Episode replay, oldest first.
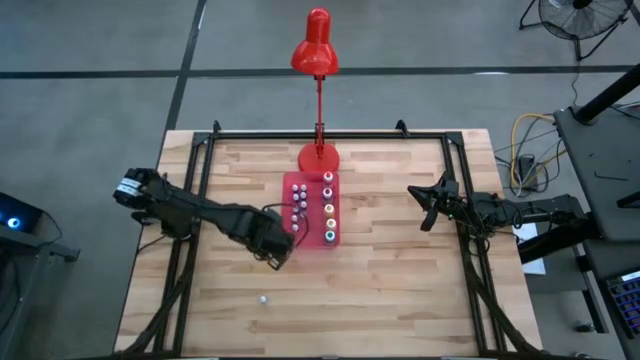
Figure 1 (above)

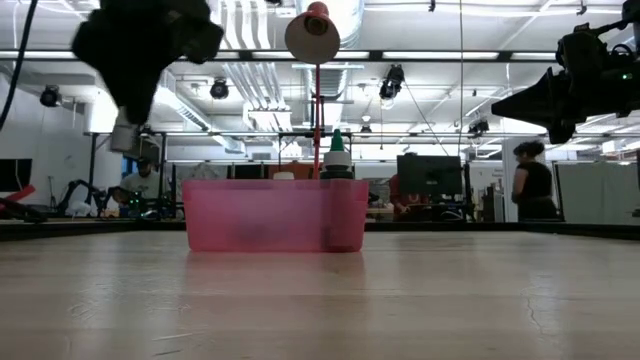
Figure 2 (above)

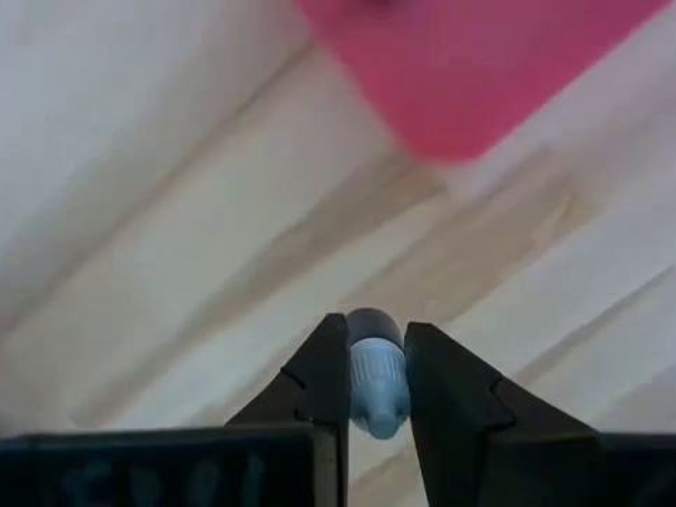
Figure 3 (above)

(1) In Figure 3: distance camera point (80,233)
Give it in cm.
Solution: 22.5 cm
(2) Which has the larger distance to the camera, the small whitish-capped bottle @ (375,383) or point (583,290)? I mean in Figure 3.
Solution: Point (583,290)
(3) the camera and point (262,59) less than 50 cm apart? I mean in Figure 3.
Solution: Yes
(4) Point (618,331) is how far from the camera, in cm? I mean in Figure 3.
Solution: 22.5 cm
